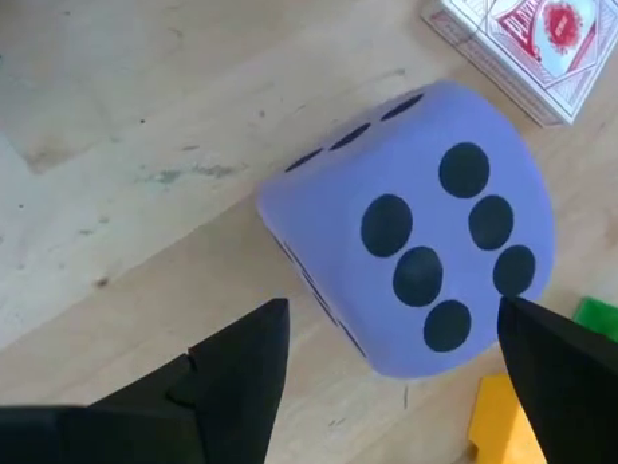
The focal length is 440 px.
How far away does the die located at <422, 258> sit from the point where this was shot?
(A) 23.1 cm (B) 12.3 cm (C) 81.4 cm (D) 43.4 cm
(B) 12.3 cm
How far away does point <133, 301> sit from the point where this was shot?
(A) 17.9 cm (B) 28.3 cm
(A) 17.9 cm
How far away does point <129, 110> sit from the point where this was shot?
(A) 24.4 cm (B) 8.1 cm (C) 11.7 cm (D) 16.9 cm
(D) 16.9 cm
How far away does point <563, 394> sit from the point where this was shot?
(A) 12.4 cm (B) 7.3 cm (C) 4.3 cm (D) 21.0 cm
(B) 7.3 cm
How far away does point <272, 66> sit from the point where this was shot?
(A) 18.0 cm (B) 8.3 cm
(A) 18.0 cm
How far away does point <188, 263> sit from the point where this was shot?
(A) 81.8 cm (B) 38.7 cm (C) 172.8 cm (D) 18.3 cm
(D) 18.3 cm
